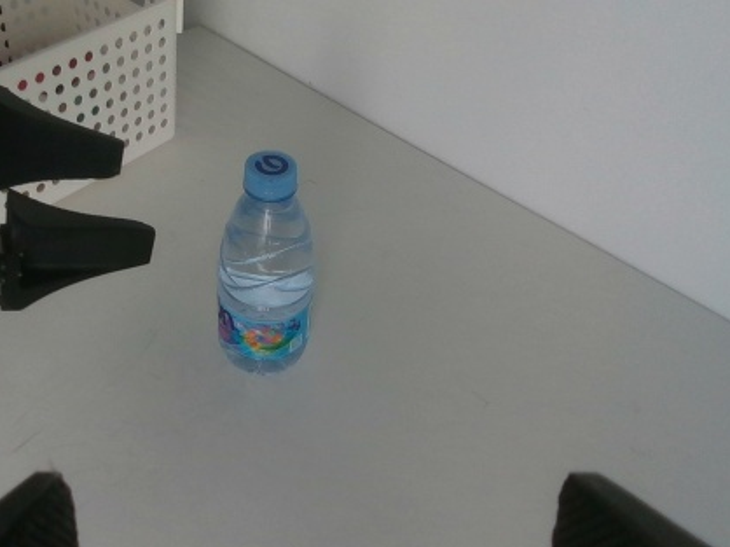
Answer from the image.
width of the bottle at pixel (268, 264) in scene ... 0.060 metres
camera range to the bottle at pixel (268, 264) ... 0.470 metres
